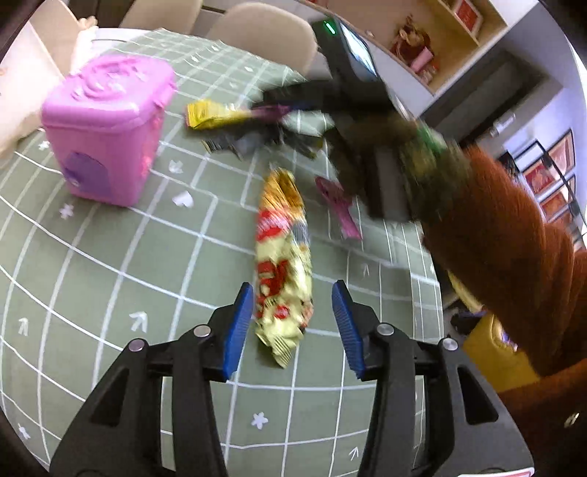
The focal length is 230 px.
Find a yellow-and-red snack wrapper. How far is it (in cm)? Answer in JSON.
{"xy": [283, 264], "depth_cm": 16.2}
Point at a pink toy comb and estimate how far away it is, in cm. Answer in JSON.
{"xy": [339, 205], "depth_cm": 23.2}
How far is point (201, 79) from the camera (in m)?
0.255
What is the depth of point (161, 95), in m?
0.094
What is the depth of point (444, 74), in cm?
78.4
